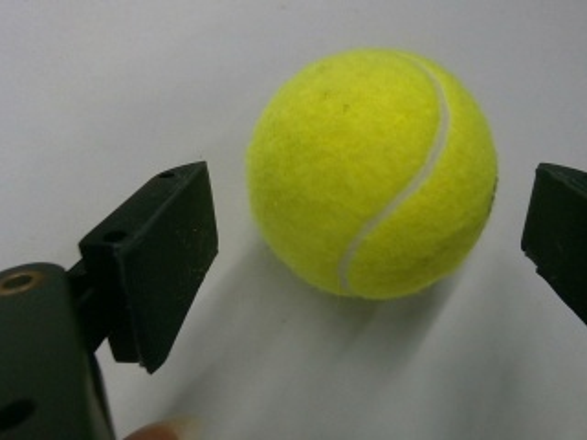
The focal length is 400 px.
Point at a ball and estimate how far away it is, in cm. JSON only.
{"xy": [373, 173], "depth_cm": 7.9}
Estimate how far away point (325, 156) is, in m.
0.081
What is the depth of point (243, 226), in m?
0.131
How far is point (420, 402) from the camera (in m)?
0.116
